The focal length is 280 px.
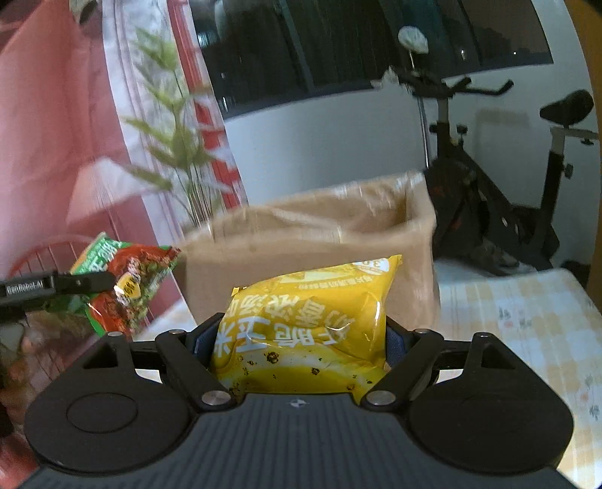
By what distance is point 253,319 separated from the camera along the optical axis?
9.5cm

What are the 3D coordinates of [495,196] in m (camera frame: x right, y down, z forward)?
(0.827, -0.216, 0.942)

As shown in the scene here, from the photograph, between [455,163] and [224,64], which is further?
[224,64]

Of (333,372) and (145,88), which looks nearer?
(333,372)

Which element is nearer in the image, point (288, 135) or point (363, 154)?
point (288, 135)

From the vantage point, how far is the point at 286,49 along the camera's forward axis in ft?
4.210

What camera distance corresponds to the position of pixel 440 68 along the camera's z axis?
4.170 ft

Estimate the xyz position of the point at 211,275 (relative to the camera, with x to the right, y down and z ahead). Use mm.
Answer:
(-93, 30, 295)

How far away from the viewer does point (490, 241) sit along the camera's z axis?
1.110 m

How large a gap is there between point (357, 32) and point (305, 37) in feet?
1.227

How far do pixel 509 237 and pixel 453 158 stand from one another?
17.47 inches

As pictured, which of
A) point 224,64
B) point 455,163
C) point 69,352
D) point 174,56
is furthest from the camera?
point 224,64

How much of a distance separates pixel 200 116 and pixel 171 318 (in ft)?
2.055

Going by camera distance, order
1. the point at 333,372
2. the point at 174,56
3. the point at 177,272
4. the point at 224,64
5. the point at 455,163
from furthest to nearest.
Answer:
the point at 224,64 > the point at 455,163 > the point at 174,56 > the point at 177,272 > the point at 333,372

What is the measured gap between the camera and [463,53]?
1.081m

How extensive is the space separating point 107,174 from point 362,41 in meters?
1.638

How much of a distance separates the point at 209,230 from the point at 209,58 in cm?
128.1

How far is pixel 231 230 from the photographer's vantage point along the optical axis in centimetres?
43.0

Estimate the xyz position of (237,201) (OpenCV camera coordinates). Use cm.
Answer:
(-20.6, -16.2, 94.3)

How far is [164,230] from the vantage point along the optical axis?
0.716m

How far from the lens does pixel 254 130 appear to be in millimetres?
1191

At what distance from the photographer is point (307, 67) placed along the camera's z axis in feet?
4.297

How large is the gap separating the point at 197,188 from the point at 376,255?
2.395 ft
